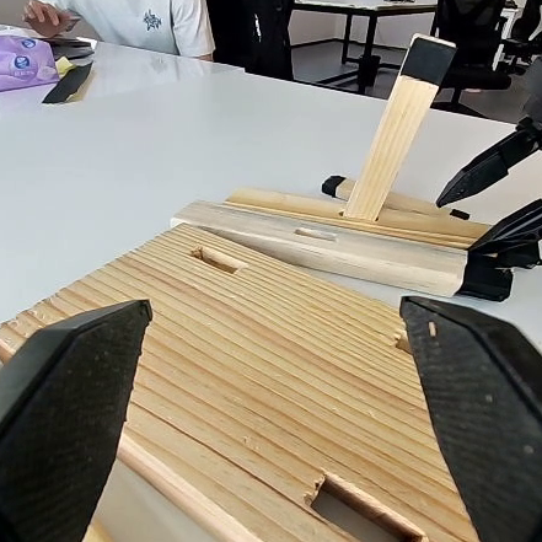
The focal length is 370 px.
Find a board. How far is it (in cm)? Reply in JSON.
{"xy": [278, 395], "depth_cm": 16.4}
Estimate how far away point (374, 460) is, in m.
0.143
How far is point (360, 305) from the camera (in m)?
0.216
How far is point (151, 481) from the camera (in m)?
0.151
